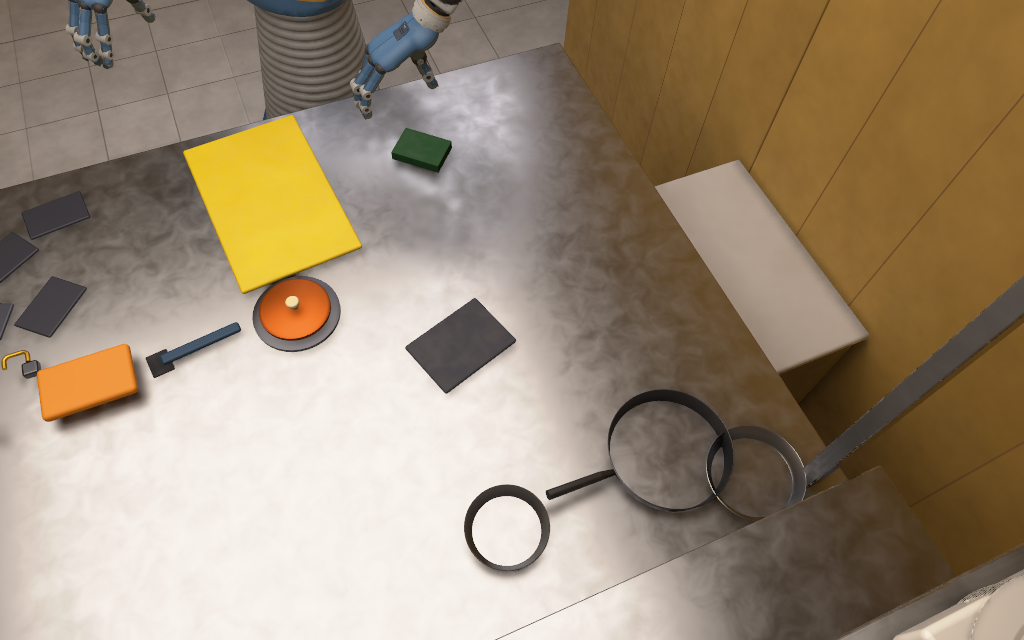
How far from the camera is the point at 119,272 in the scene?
6.093 feet

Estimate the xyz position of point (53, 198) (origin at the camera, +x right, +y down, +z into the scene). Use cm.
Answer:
(-121.4, -32.2, 196.5)

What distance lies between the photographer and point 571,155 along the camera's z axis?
82.96 inches

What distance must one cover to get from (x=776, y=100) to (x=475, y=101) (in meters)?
0.91

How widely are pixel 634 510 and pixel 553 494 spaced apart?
195 millimetres

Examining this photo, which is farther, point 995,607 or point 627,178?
point 627,178

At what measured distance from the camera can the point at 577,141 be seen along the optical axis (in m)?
2.13

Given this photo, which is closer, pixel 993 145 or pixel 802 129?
pixel 993 145

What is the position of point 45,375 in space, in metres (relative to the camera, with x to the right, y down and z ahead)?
(-1.044, 0.124, 1.661)

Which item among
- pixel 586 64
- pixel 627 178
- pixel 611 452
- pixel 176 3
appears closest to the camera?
pixel 611 452

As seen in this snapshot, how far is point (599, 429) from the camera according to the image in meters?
1.69

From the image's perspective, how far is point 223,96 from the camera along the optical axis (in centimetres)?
337.4

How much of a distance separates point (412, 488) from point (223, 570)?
0.41 meters

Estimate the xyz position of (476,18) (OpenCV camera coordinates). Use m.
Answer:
(-0.177, -1.506, 3.705)

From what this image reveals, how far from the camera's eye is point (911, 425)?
2149 mm

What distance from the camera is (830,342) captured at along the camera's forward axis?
85.52 inches

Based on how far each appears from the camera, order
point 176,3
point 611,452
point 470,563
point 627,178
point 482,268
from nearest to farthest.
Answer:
point 470,563 → point 611,452 → point 482,268 → point 627,178 → point 176,3

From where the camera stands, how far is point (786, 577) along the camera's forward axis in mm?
1336

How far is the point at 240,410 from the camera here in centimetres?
168.5

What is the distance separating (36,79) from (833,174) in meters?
3.41

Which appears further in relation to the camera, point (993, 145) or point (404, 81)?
point (404, 81)

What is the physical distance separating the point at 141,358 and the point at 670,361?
1.25 meters

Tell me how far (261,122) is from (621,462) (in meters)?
1.39
